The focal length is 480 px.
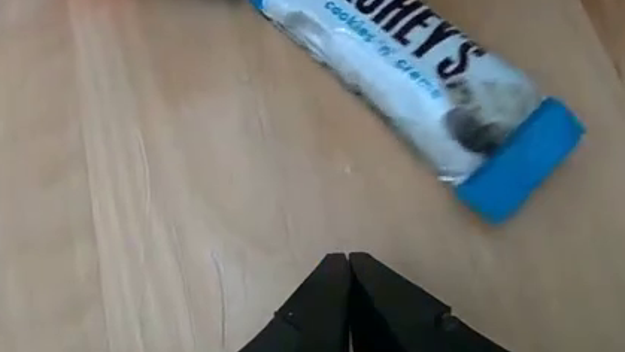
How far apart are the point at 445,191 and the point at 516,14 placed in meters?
0.055

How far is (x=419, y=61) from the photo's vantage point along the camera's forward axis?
0.116m

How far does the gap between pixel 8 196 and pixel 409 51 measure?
107 mm

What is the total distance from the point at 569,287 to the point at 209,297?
3.25 inches

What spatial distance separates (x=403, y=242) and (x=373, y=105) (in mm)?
35

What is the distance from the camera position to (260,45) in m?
0.133

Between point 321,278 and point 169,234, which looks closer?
point 321,278

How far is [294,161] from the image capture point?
0.122m

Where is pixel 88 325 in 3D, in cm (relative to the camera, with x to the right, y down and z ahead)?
(-5.2, 3.5, 11.0)

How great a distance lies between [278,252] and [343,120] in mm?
38

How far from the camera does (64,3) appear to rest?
14.1 cm

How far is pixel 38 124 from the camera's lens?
128 millimetres

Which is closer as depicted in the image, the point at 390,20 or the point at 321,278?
the point at 321,278

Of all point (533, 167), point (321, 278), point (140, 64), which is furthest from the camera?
point (140, 64)

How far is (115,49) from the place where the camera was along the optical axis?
135mm

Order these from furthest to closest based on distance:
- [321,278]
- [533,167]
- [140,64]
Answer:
[140,64]
[533,167]
[321,278]

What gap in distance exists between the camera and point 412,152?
12.1cm

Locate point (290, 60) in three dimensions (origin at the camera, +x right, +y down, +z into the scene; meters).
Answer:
(-0.006, -0.031, 0.131)

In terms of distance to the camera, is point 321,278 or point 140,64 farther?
point 140,64

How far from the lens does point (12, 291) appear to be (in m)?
0.113

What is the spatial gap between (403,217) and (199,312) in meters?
0.053

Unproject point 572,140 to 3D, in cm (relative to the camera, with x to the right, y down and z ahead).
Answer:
(6.1, -0.8, 11.3)

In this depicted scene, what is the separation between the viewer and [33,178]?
0.123m
